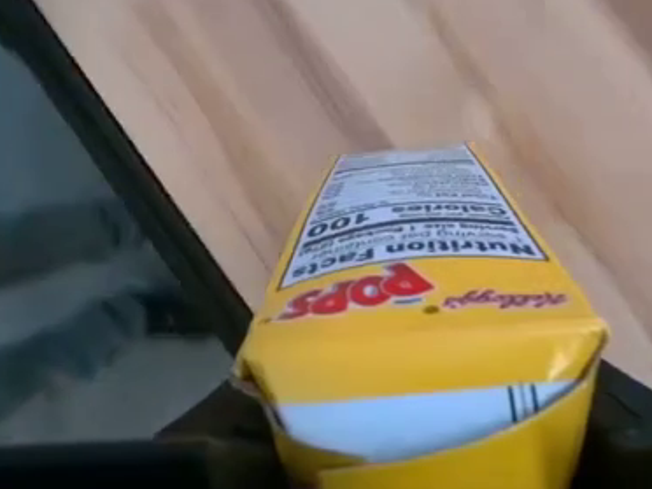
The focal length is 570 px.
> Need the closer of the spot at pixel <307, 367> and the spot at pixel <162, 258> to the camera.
spot at pixel <307, 367>
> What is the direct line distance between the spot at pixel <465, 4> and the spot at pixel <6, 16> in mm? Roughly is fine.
213
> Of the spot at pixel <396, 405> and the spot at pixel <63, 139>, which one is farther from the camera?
spot at pixel <63, 139>
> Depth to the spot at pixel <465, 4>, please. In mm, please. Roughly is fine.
206
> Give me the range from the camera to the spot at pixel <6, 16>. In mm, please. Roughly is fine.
272
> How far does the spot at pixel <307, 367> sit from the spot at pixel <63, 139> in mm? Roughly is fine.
253
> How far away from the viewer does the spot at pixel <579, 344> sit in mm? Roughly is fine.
59
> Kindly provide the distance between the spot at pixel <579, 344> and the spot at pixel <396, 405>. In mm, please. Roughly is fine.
21
